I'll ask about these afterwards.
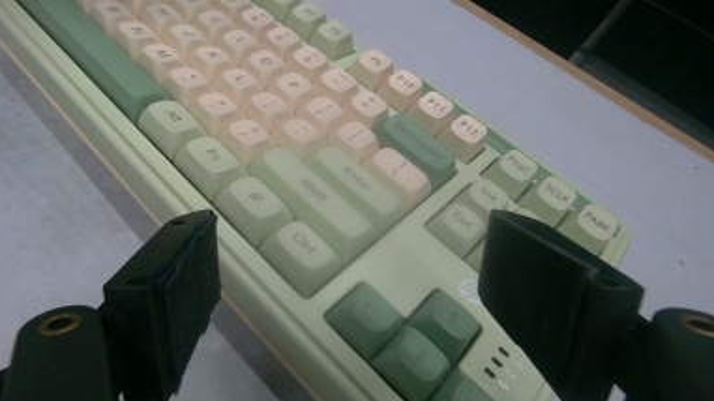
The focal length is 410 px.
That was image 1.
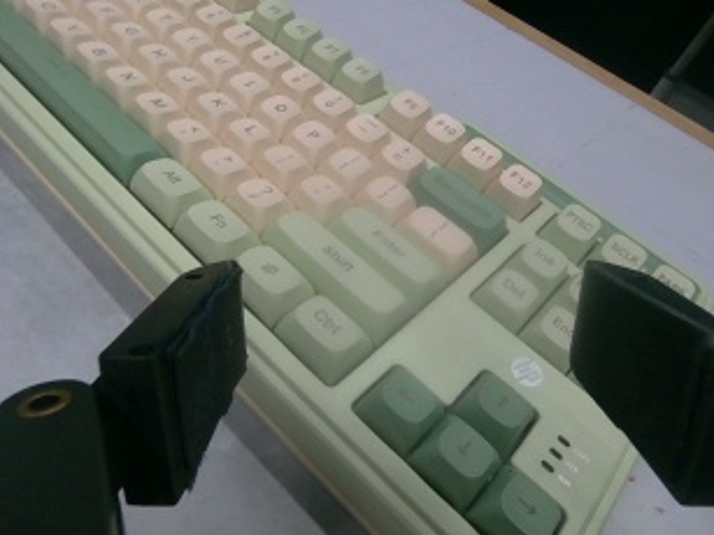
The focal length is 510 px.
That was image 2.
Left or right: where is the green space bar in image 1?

left

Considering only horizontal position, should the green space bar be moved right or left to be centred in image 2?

right

